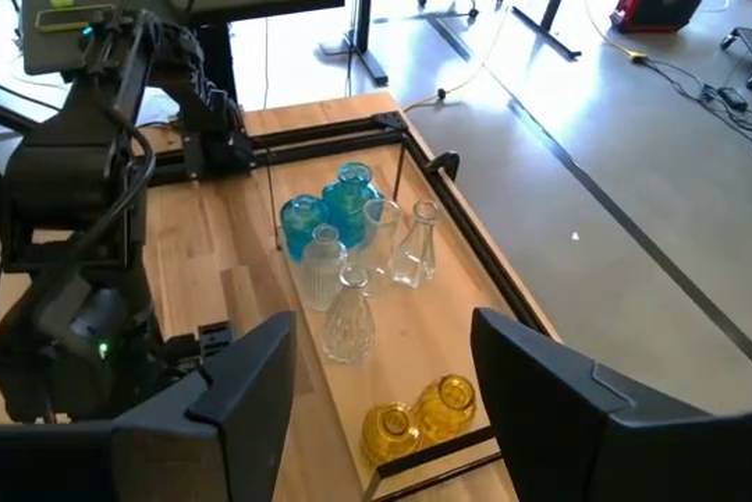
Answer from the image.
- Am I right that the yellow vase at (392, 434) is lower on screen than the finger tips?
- yes
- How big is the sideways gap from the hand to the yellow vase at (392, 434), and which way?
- right 35 mm
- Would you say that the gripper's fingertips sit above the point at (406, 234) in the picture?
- no
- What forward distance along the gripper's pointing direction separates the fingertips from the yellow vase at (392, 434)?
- about 242 mm
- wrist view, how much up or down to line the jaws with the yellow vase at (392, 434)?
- down 255 mm
